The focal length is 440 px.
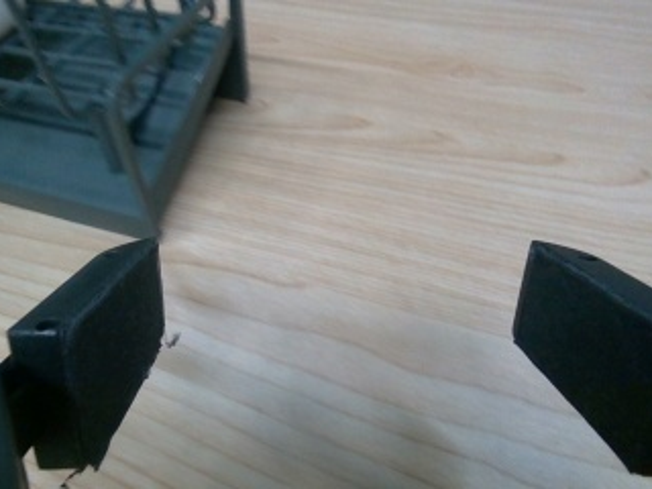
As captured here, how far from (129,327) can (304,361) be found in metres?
0.069

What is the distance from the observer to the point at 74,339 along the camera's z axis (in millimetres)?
60

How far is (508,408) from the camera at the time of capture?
129 millimetres

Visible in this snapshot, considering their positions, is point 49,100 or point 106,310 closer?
point 106,310

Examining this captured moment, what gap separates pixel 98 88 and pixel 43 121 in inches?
1.00

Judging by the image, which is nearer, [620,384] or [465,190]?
[620,384]

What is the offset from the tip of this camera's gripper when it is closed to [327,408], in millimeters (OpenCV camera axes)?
(-1, 40, 13)

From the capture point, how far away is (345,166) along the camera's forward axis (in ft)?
0.621

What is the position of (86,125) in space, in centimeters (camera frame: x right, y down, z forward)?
(-9.3, -4.6, 16.4)

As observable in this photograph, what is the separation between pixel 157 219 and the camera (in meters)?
0.157

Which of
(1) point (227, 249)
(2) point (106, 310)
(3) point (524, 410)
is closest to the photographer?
(2) point (106, 310)

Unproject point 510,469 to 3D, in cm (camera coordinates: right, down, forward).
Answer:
(4.8, 5.9, 11.9)

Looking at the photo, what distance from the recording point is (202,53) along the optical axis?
0.175 m

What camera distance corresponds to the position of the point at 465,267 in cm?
15.9

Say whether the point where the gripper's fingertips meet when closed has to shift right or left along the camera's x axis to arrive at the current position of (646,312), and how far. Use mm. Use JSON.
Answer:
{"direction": "right", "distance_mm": 46}

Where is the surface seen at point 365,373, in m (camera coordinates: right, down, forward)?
(0.012, 0.039, 0.133)

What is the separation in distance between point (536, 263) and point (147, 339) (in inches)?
3.02

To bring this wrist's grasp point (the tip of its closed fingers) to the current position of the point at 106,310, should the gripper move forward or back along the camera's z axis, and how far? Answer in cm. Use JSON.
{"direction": "back", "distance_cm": 4.5}

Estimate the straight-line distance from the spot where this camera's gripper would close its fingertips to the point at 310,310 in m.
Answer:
0.037

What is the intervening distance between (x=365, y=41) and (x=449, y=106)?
7.3 centimetres

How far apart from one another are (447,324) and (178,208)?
108 millimetres

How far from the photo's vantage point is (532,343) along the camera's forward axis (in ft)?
0.299

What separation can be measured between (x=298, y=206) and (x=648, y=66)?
210 millimetres

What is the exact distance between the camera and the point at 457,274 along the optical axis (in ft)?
0.514

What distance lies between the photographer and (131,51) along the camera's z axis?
177mm

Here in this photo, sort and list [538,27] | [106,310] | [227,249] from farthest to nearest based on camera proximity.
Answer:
[538,27] > [227,249] > [106,310]

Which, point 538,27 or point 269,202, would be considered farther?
point 538,27
